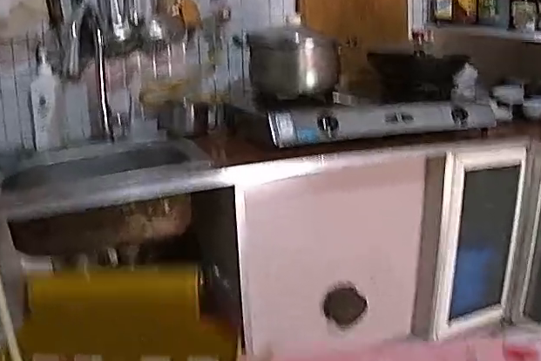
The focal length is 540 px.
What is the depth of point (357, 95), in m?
1.466
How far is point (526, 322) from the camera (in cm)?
164.4
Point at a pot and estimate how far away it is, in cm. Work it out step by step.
Position in the image: (291, 61)
Edge pixels: (248, 65), (338, 57)
Apparent size = sqrt((338 - 248)^2 + (65 - 57)^2) = 90 px
Physical size ≈ 22.9 cm
Distance from the camera = focal length * physical size / apparent size = 540 * 22.9 / 90 = 137.4 cm
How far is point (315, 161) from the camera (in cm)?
117.9
